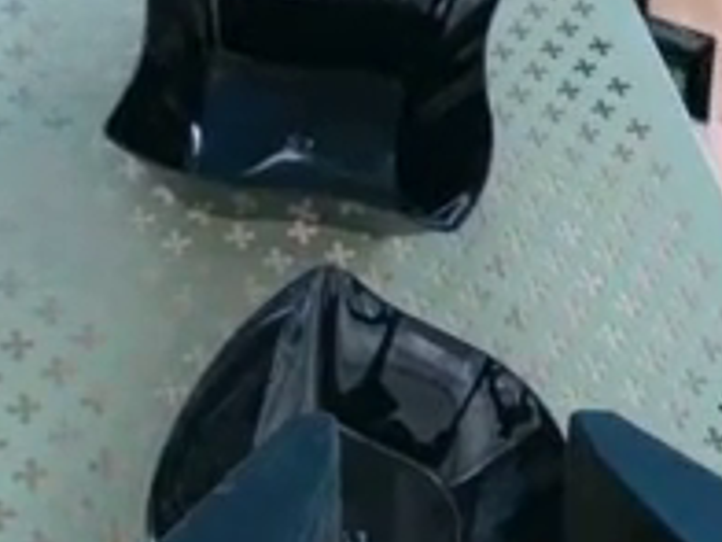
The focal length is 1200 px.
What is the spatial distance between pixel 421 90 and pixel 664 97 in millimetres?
79

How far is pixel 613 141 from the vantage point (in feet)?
1.119

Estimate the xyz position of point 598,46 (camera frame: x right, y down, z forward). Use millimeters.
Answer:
(72, -68, 363)

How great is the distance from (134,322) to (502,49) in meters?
0.142

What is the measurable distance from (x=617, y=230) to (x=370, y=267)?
7.0 centimetres

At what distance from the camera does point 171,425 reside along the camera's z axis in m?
0.267

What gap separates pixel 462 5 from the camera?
0.315 meters

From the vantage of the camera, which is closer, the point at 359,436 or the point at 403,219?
the point at 359,436

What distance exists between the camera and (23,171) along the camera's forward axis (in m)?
0.297

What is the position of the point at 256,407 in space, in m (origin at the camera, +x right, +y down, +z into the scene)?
(-0.022, 0.028, 0.249)

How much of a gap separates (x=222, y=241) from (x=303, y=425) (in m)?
0.199

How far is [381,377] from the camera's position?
257mm

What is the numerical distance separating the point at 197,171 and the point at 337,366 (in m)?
0.062

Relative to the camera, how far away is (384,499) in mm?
244

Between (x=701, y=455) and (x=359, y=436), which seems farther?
(x=701, y=455)

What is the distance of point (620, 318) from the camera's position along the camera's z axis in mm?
309

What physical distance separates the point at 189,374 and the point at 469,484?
0.071 m

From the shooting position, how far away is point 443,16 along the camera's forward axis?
0.317 m

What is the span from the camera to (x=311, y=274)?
0.271 meters

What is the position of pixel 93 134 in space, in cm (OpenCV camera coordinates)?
(-6.8, -3.5, 30.8)

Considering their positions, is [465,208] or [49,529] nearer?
[49,529]
